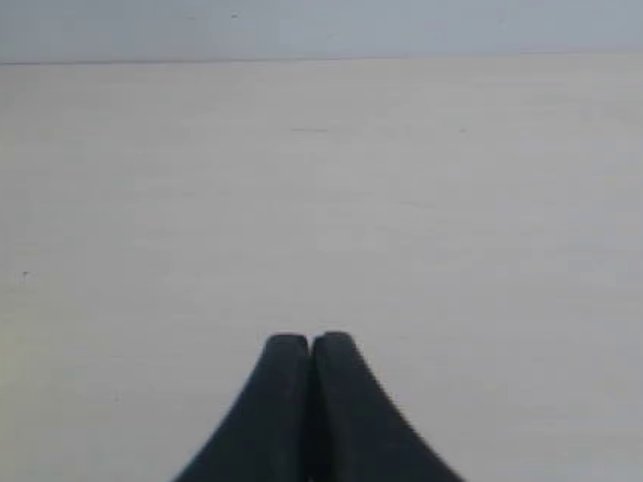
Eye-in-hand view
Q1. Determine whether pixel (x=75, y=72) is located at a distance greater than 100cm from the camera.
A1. No

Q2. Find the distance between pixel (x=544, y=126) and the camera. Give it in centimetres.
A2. Roughly 56cm

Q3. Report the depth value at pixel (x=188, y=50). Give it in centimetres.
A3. Roughly 68cm

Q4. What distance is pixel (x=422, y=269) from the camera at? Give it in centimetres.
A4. Roughly 43cm

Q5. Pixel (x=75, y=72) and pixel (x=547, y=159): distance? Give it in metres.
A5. Roughly 0.42m

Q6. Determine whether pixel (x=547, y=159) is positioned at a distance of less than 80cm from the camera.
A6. Yes

